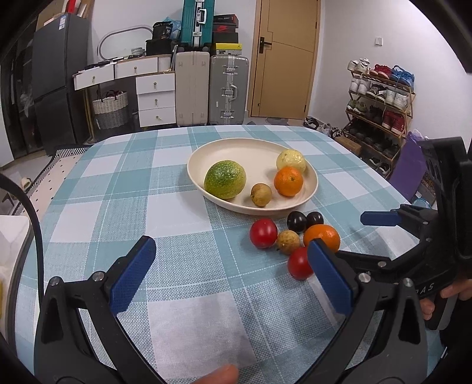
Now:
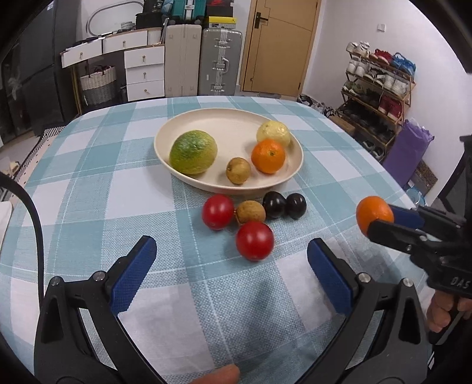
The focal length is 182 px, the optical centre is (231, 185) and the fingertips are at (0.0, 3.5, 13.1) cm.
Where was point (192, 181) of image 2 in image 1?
[227, 204]
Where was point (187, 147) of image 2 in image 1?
[222, 175]
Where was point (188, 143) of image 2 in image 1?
[222, 171]
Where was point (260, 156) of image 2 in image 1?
[282, 181]
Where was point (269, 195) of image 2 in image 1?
[292, 214]
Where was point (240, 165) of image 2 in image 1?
[260, 190]
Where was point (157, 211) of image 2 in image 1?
[196, 231]
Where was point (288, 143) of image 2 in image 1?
[304, 168]
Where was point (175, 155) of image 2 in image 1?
[211, 182]
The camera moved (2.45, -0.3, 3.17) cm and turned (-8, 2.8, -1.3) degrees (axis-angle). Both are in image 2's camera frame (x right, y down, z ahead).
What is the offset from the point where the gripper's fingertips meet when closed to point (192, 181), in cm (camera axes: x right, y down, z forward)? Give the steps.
Match in image 1: (227, 204)
Lens distortion: small
Without the rotation = (227, 204) rotated by (8, -2.8, 1.3) degrees = (218, 178)
Disparity in x = 218 - 192 = 26 px
Pixels from centre = 218 - 231 = -13 px
Depth = (focal length × move right - pixels from centre × move ahead) / disparity = (182 × 2.45 - (-13) × 3.17) / 26 = (445.9 - (-41.21)) / 26 = 487.11 / 26 = 18.7 cm
Right of the camera = (x - centre x) × depth / focal length = (192 - 231) × 18.7 / 182 = -4.0 cm
Down from the camera = (y - centre y) × depth / focal length = (181 - 185) × 18.7 / 182 = -0.4 cm
Offset = (right, down, depth) - fingertips = (-4.0, -0.4, 18.7) - (0.0, 3.5, 13.1) = (-4.0, -3.9, 5.6) cm
Would the fingertips close on that exact spot? no
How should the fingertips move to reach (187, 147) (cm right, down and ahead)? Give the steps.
Match in image 1: (222, 175)
Lens distortion: too large to triangulate
Estimated depth ≈ 18.4 cm
Right of the camera ≈ -4.6 cm
Down from the camera ≈ -4.0 cm
Offset = (right, down, depth) - fingertips = (-4.6, -4.0, 18.4) - (0.0, 3.5, 13.1) = (-4.6, -7.5, 5.3) cm
Would the fingertips close on that exact spot? no
